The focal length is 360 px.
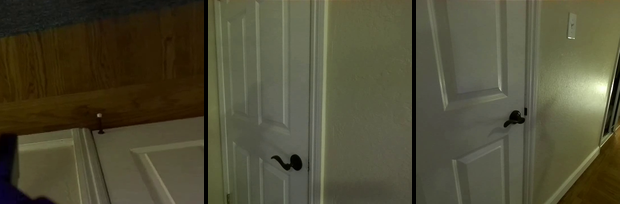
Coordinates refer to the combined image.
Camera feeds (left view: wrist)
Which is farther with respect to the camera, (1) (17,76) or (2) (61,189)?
(1) (17,76)

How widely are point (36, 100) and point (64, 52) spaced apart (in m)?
0.212

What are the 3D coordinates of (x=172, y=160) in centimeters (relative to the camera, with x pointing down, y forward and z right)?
(17.5, 111.6, 20.8)

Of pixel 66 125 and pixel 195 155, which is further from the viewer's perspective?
pixel 66 125

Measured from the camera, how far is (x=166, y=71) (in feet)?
4.592

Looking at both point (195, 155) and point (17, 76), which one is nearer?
point (195, 155)

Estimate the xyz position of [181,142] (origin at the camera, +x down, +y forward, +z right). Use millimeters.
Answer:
(136, 1232, 257)

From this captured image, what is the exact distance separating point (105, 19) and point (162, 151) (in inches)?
19.72

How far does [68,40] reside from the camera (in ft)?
4.314

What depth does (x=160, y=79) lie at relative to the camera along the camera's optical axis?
4.607ft

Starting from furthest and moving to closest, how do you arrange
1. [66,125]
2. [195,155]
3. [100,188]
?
[66,125], [195,155], [100,188]

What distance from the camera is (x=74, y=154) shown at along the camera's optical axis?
1200 mm

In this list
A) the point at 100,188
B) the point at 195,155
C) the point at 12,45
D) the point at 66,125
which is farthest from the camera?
the point at 66,125

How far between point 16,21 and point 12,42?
0.253 ft

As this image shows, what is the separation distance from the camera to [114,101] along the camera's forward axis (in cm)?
140.3

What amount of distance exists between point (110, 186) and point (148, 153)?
238 mm

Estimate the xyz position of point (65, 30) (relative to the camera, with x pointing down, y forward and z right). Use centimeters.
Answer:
(-25.6, 130.3, -13.5)

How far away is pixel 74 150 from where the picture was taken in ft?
3.995

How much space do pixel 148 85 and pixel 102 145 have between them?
0.304 meters

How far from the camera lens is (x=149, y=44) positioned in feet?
4.466

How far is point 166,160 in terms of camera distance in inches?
44.04

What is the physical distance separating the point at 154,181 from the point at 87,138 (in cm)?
37.6

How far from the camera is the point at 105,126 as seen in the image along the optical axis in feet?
4.673
